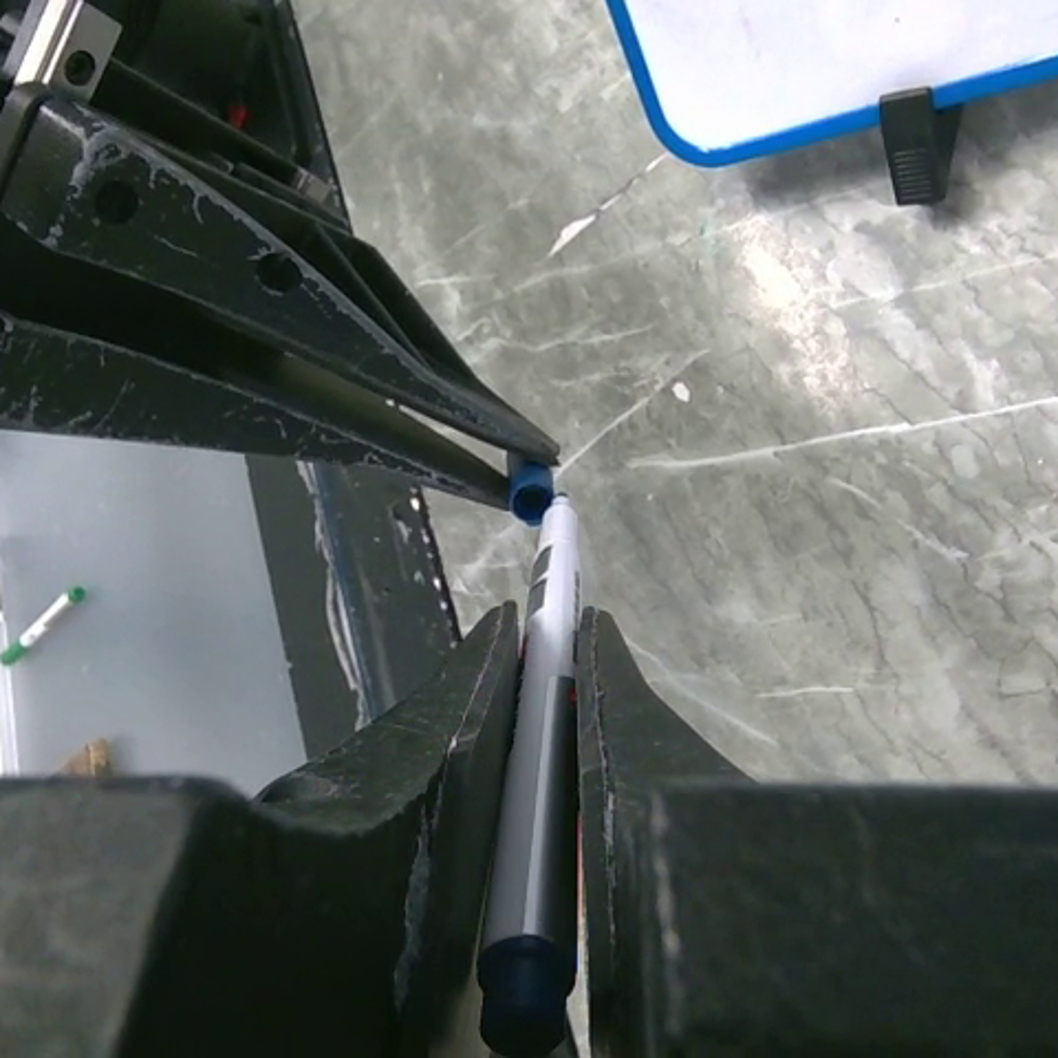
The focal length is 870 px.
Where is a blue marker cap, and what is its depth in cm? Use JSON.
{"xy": [530, 479], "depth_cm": 20.7}
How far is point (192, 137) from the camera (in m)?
0.182
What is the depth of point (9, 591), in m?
0.698
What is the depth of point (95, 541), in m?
0.598
